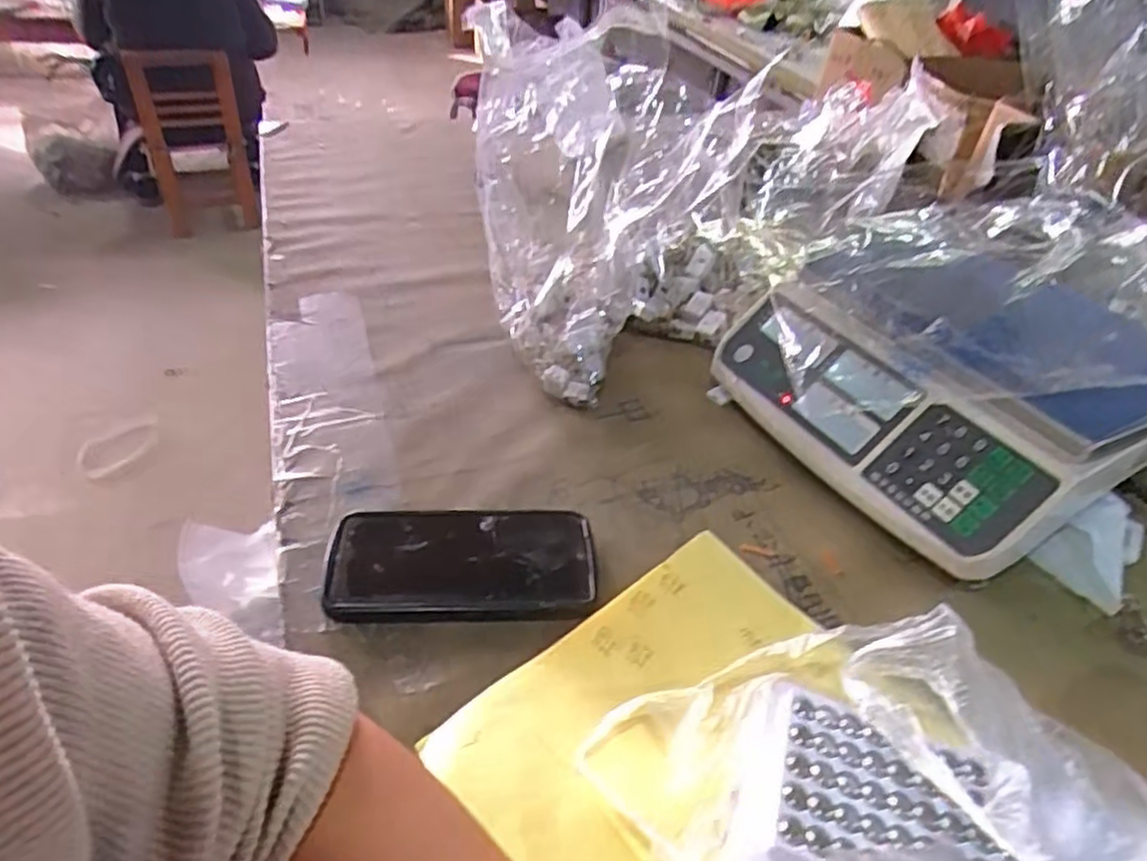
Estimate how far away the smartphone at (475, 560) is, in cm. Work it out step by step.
Opposite edges: (325, 567), (596, 567)
True span parallel to the image plane ≈ 17.6 cm
Span in pixels = 596 - 325 = 271 px
Focal length ≈ 720 px
Distance from the camera = focal length × true span / span in pixels = 720 × 17.6 / 271 = 46.8 cm
